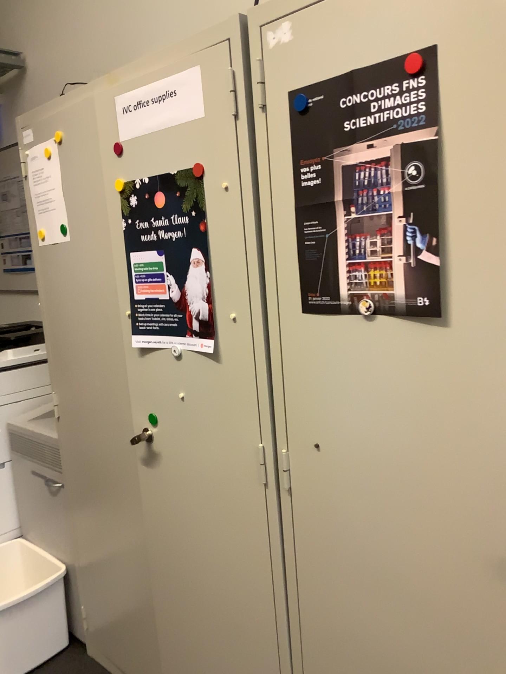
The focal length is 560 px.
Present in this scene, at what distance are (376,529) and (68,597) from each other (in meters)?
1.53

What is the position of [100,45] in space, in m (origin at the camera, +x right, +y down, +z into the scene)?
(-0.62, -1.16, 2.27)

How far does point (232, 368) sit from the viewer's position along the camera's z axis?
1280 mm

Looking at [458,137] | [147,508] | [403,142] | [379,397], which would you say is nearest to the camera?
[458,137]

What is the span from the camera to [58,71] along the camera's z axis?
2.49m

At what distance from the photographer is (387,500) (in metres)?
1.05

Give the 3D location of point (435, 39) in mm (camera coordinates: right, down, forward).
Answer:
(278, -441, 850)

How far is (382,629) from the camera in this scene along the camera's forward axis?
1114 mm

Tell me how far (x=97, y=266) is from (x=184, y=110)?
530mm

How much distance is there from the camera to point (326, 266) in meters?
1.06

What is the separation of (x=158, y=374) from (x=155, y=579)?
25.1 inches

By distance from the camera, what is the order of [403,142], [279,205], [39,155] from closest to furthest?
[403,142] → [279,205] → [39,155]

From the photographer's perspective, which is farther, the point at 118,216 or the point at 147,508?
the point at 147,508

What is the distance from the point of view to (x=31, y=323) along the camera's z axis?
268 cm

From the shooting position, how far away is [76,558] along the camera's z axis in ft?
6.60

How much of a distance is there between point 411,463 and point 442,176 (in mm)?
496

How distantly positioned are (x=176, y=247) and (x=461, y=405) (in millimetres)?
733

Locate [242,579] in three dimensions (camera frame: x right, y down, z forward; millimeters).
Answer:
(-23, 615, 1378)

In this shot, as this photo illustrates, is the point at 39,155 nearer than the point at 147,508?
No

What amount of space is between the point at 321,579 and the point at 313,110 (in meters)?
0.96

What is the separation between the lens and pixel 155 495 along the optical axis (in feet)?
5.11

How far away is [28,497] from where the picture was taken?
2232mm
